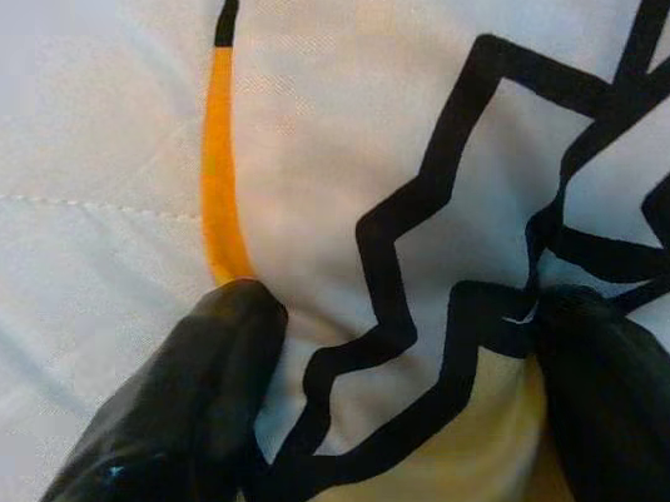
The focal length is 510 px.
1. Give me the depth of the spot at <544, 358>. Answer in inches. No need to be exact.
3 in
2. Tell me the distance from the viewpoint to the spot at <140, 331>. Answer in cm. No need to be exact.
10 cm
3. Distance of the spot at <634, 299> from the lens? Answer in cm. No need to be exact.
9 cm
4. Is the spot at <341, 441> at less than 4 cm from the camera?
nope
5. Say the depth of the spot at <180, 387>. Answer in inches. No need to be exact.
3 in
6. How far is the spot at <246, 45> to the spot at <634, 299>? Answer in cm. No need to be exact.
8 cm
